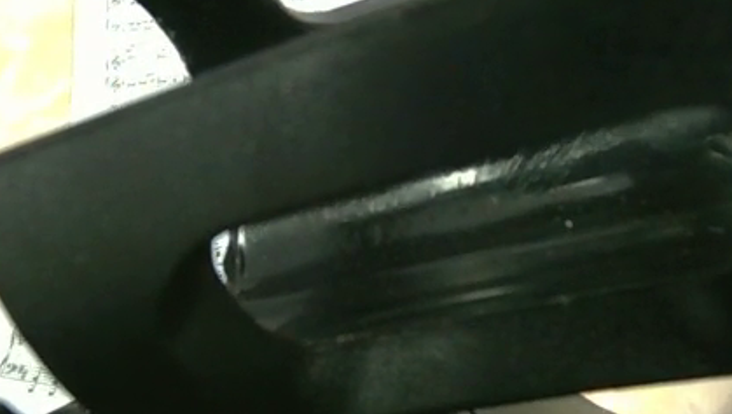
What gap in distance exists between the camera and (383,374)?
0.205 feet

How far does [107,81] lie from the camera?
43.4 cm

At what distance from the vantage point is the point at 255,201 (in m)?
0.051

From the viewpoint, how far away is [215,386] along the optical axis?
61 millimetres

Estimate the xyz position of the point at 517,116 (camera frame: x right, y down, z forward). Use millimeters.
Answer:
(9, -6, 47)

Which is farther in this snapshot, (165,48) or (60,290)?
(165,48)

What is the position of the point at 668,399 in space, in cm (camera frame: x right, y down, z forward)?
(14.6, 9.3, 37.5)

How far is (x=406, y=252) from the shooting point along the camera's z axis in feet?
0.210

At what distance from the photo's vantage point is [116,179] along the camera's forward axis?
0.051 m

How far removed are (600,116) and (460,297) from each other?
21 mm

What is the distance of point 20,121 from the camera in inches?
16.46

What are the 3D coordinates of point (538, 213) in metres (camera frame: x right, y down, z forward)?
(0.014, 0.001, 0.061)

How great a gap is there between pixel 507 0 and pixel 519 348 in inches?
1.10

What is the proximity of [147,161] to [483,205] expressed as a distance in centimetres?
2.7

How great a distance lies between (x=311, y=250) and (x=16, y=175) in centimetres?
2.5

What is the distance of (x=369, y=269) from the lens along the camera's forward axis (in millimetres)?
65

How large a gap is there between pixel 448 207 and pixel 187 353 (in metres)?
0.024

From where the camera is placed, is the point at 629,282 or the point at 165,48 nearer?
the point at 629,282

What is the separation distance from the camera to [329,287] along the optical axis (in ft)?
0.215

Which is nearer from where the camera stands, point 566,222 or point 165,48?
point 566,222

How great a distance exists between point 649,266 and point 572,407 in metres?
0.026
